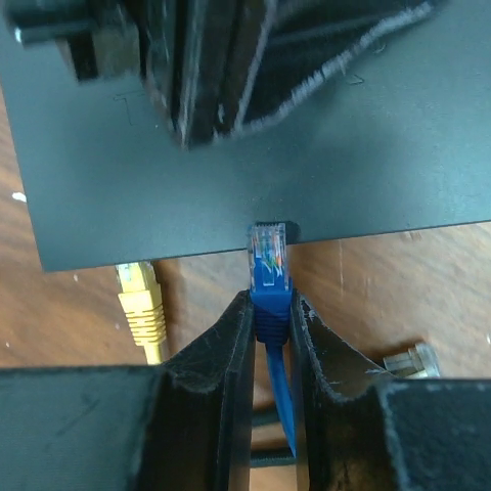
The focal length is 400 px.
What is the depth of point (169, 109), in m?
0.066
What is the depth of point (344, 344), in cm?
9.5
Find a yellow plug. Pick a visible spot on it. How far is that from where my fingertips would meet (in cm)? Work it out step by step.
Where the fingertips would meet: at (272, 300), depth ≈ 14.9 cm
Yellow plug: at (141, 302), depth ≈ 14.8 cm
Forward = object depth − fingertip depth = 14.8 − 14.9 = -0.1 cm
Right of the fingertips ≈ -4.8 cm
Down from the fingertips ≈ 0.1 cm
Straight-line distance = √(forward² + right² + down²) = √((-0.1)² + (-4.8)² + 0.1²) = 4.8 cm
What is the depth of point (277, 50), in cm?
7.8
